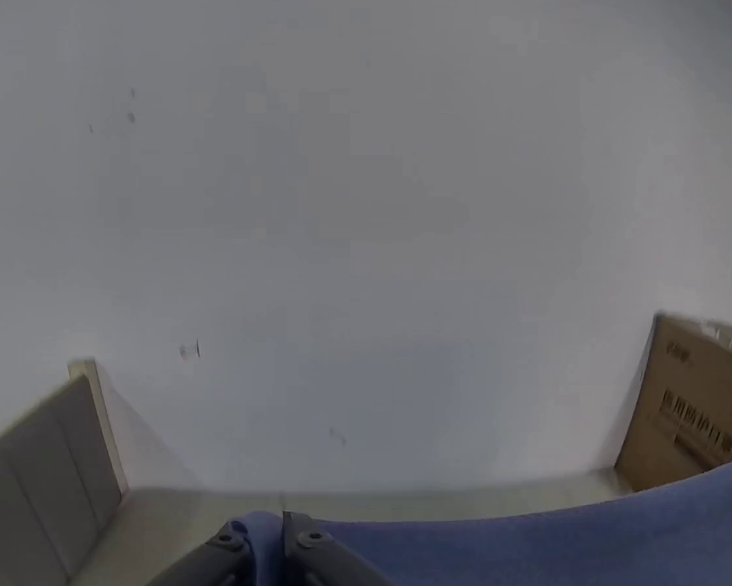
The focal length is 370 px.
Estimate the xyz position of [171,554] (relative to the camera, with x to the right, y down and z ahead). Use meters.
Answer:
(-0.384, 0.543, 0.562)

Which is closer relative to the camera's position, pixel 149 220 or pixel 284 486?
pixel 149 220

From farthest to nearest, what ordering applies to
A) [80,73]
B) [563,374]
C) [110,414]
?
[563,374] → [110,414] → [80,73]

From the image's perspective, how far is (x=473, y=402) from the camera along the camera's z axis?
34.08 inches

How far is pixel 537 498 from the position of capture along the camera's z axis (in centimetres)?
83.9

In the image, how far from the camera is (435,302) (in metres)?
0.808

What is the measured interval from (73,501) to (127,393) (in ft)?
0.973

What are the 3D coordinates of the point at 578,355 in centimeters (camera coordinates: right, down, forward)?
(56.8, 13.3, 89.0)

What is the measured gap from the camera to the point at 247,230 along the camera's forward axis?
28.49 inches

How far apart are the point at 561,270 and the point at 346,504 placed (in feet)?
2.493

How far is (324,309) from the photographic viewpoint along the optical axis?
2.548 feet

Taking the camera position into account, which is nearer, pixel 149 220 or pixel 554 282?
pixel 149 220

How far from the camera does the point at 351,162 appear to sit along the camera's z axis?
0.731m

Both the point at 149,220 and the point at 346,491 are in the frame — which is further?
the point at 346,491

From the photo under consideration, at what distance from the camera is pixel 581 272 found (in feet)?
2.781

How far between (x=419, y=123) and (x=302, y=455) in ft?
2.598

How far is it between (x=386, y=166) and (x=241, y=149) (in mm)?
289

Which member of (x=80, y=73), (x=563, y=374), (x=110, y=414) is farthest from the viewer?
(x=563, y=374)

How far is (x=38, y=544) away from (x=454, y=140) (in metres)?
1.154

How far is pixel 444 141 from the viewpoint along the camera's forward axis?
29.47 inches

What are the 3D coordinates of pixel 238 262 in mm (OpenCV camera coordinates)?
(-257, -67, 732)

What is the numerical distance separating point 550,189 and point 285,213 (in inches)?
23.39

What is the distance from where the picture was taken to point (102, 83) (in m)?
0.611
